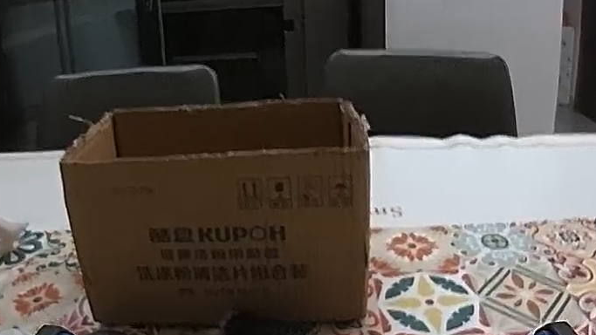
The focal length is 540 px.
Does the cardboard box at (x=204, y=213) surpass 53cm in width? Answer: nope
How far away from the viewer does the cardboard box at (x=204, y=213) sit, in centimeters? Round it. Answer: 38cm, roughly.
